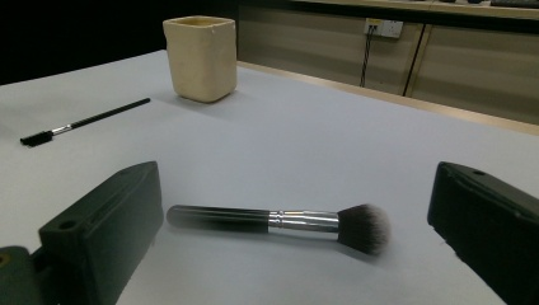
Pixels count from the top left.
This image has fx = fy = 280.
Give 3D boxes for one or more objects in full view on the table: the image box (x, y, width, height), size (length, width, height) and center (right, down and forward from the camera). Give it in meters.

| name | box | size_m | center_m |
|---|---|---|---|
| black makeup brush | [167, 205, 223, 49] | [0.159, 0.023, 0.026] | [0.003, 0.050, 0.204] |

